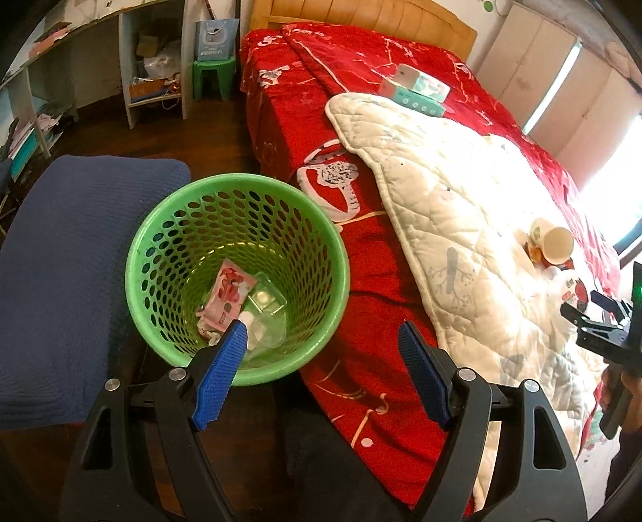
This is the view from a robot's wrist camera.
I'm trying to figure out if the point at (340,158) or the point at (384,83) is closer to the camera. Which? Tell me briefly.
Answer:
The point at (340,158), by the look of it.
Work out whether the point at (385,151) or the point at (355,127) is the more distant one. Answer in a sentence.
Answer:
It's the point at (355,127).
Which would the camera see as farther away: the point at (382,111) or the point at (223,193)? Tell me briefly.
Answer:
Farther: the point at (382,111)
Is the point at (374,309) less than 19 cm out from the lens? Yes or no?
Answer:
no
